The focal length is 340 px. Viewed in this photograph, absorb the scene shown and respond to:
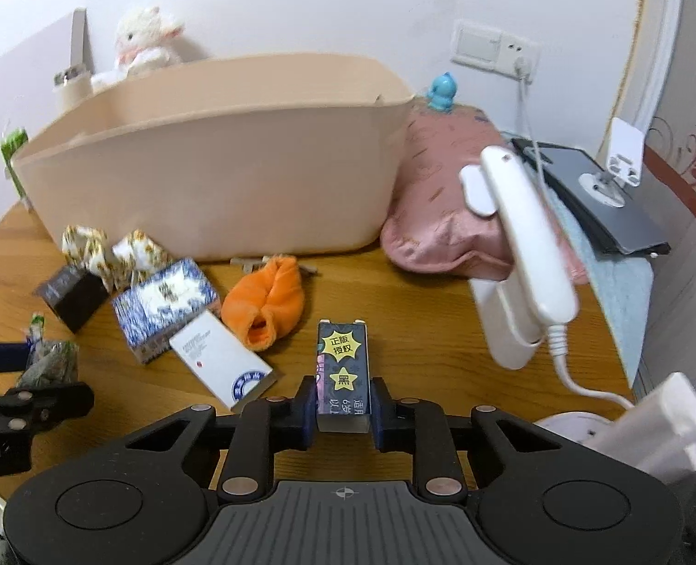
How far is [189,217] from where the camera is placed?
205 millimetres

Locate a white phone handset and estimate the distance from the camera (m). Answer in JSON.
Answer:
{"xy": [521, 246], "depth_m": 0.170}

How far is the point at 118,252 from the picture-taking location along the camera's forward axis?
7.36 inches

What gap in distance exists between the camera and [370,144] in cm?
18.3

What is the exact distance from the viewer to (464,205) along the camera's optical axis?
8.32 inches

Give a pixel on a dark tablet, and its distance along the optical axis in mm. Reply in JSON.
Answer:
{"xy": [591, 198], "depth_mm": 453}

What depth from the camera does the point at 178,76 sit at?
0.944ft

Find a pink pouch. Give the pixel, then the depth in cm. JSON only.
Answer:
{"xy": [447, 213], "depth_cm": 21.1}

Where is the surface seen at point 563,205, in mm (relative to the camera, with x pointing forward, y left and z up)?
(470, -349, 131)

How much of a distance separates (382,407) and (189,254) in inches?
7.50

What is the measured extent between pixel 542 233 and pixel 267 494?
0.186 metres

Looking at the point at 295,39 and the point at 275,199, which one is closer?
the point at 275,199

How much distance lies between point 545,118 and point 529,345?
25.30 inches

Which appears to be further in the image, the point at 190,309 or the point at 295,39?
the point at 295,39

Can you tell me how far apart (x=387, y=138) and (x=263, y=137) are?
69 mm

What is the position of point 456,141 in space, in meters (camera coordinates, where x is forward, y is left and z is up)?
(0.254, -0.088, 0.116)

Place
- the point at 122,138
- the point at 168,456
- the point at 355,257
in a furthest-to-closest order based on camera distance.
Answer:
the point at 355,257, the point at 122,138, the point at 168,456

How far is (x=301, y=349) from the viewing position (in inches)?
7.74

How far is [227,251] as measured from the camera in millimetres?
232

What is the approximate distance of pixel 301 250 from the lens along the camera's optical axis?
0.789 feet
